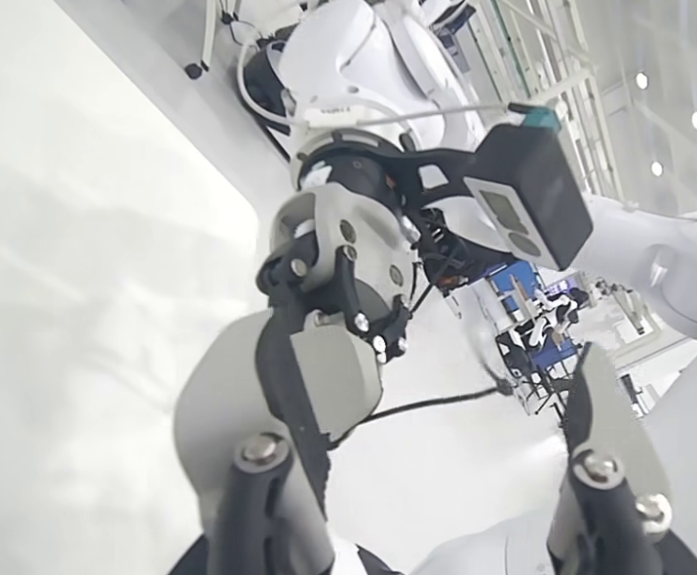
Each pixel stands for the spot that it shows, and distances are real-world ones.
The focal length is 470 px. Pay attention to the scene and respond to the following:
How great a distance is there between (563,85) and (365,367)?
6.043 m

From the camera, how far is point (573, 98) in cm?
532.1

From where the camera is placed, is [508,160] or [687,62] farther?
[687,62]

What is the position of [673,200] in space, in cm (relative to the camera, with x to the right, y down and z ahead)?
(406.0, -115.8, 539.7)

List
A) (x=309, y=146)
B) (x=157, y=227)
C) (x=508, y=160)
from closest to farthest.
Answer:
(x=508, y=160) → (x=309, y=146) → (x=157, y=227)

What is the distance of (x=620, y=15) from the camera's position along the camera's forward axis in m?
4.806

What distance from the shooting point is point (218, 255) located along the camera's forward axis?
569 millimetres

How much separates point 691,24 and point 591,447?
19.615 feet

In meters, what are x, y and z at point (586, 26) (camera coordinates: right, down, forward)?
(2.547, -2.863, 4.959)

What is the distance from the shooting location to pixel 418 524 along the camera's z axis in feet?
6.562

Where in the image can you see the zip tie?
(432, 402)

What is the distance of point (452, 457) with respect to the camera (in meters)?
2.657

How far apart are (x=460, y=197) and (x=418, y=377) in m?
2.719

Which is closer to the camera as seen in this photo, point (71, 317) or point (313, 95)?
point (313, 95)

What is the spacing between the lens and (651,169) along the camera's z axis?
5.411 meters

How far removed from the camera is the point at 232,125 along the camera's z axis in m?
2.367

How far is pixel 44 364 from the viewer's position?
1.095 feet

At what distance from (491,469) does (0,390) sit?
3.225 m
